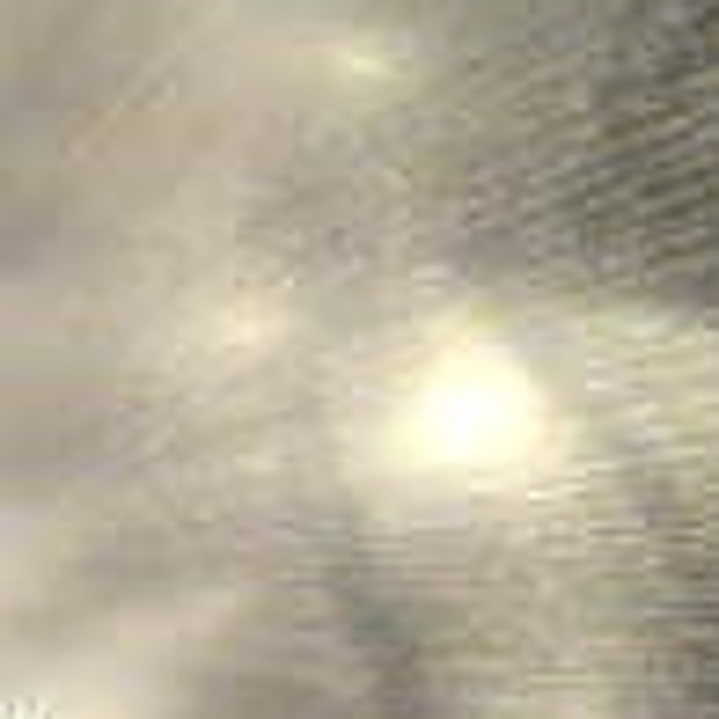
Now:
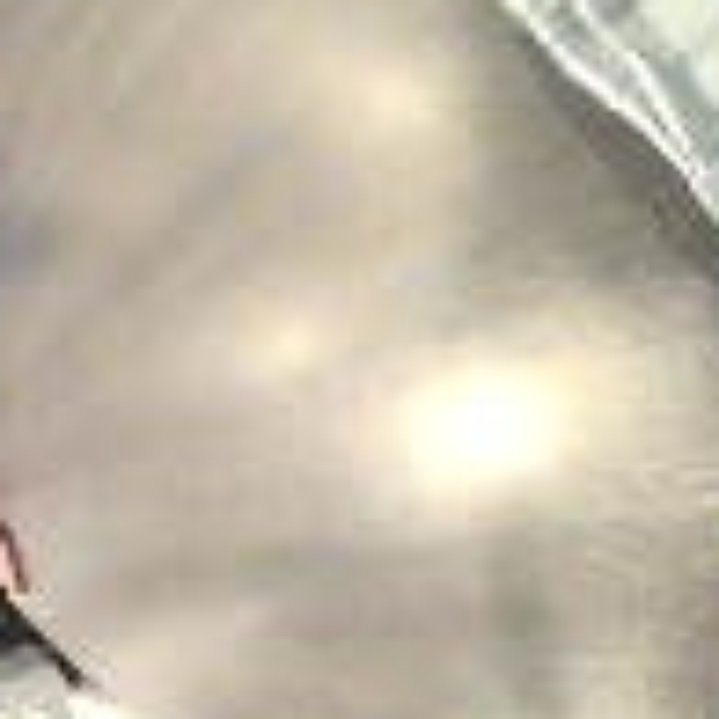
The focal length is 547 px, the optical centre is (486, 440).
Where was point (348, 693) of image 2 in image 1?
out of view
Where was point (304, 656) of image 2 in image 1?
out of view
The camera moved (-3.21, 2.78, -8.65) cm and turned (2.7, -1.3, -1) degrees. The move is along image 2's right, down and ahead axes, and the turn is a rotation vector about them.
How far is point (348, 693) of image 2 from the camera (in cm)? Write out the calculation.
Same point in image 1: out of view, so can't triangulate
Depth by eye ≈ 28.3 cm
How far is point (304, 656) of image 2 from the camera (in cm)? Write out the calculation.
Same point in image 1: out of view, so can't triangulate
Depth by eye ≈ 29.4 cm
